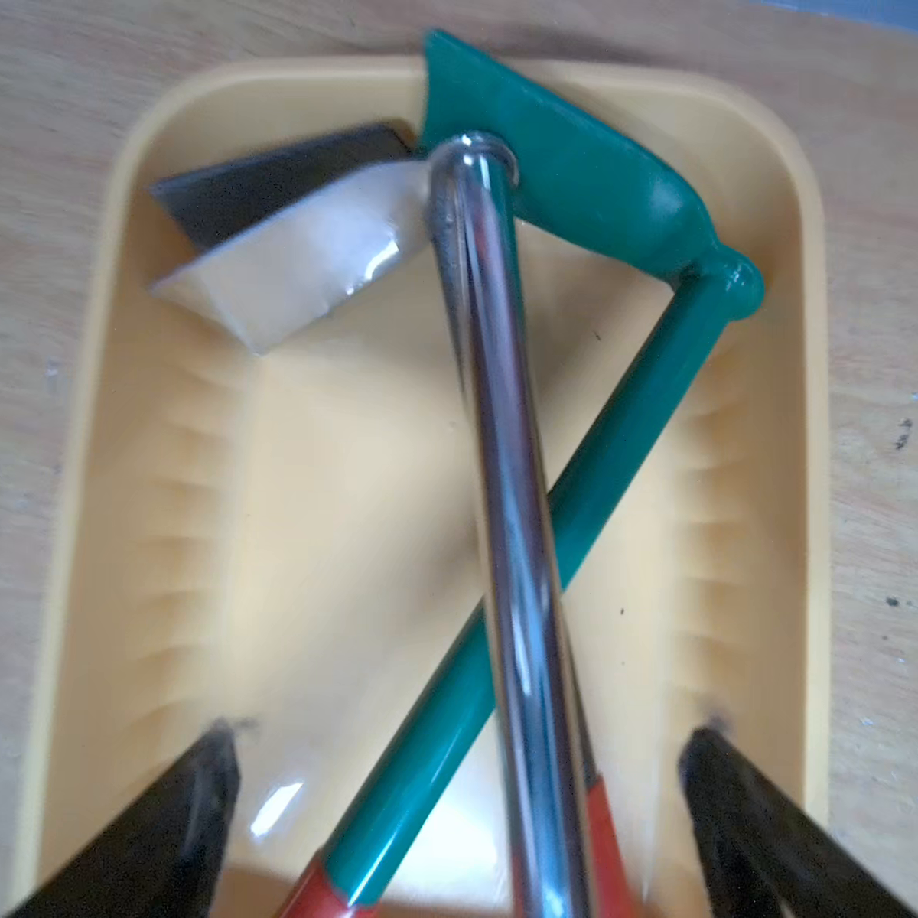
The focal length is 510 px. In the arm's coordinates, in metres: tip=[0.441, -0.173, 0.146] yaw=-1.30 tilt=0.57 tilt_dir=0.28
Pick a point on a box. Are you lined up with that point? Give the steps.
Box: at (79, 556)
Going straight down, the gripper lands at: (448, 662)
Offset right in the picture ≈ -0.124 m
Offset up in the picture ≈ 0.030 m
Picture right, in the arm's axes = (cos(yaw), sin(yaw)) = (cos(-1.30), sin(-1.30)) = (0.267, -0.964)
Picture up, in the arm's axes = (-sin(yaw), cos(yaw)) = (0.964, 0.267)
Move = offset right * picture right + offset up * picture up = -0.124 * (0.267, -0.964) + 0.030 * (0.964, 0.267) = (-0.004, 0.128) m
Goal = tip + move = (0.441, -0.173) + (-0.004, 0.128) = (0.437, -0.045) m
Distance to move = sqrt((-0.004)^2 + 0.128^2) = 0.128 m
Lined up (within 0.02 m)? 0.128 >= 0.02, so no
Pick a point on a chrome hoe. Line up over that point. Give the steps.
Chrome hoe: at (506, 476)
Going straight down, the gripper lands at: (448, 662)
Offset right in the picture ≈ 0.018 m
Offset up in the picture ≈ 0.052 m
Picture right, in the arm's axes = (cos(yaw), sin(yaw)) = (cos(-1.30), sin(-1.30)) = (0.267, -0.964)
Picture up, in the arm's axes = (-sin(yaw), cos(yaw)) = (0.964, 0.267)
Move = offset right * picture right + offset up * picture up = 0.018 * (0.267, -0.964) + 0.052 * (0.964, 0.267) = (0.055, -0.003) m
Goal = tip + move = (0.441, -0.173) + (0.055, -0.003) = (0.496, -0.176) m
Distance to move = sqrt(0.055^2 + (-0.003)^2) = 0.055 m
Lined up before moving (within 0.02 m)? 0.055 >= 0.02, so no
